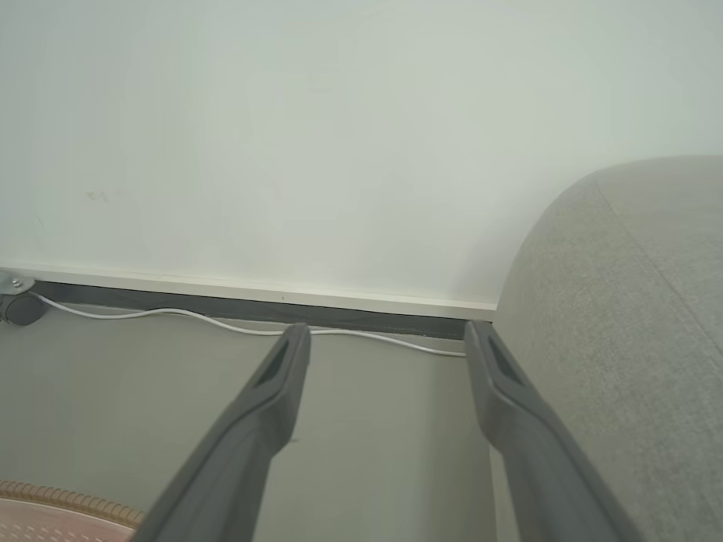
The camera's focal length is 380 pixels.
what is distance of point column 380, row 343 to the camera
24.2 in

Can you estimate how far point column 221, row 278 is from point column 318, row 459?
13.2 in

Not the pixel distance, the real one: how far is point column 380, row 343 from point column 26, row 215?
23.7 in

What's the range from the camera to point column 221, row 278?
25.1 in

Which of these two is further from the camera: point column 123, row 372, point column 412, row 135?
point column 123, row 372

